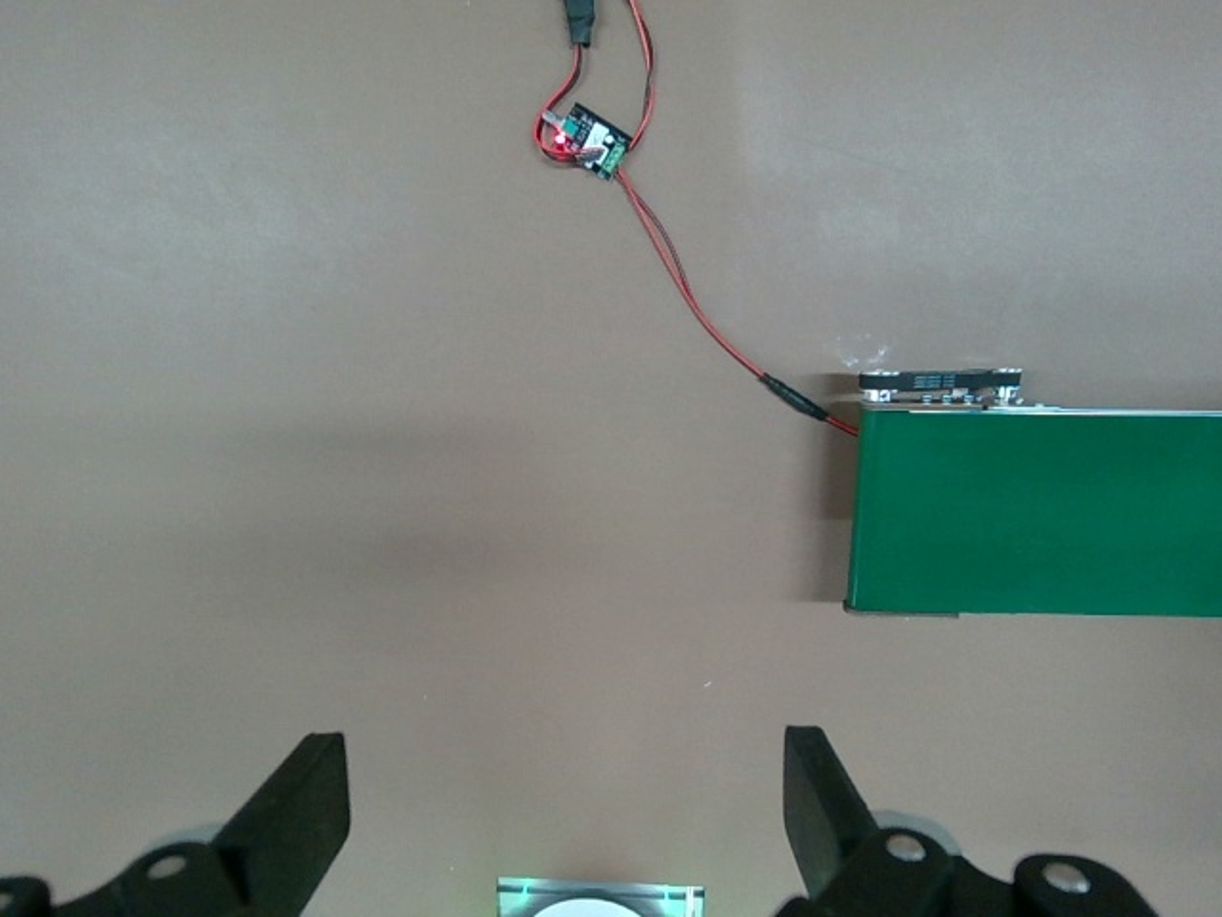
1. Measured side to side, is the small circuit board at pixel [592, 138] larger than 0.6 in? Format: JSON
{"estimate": true}
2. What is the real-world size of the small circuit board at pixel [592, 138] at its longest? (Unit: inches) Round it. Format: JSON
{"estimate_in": 2}
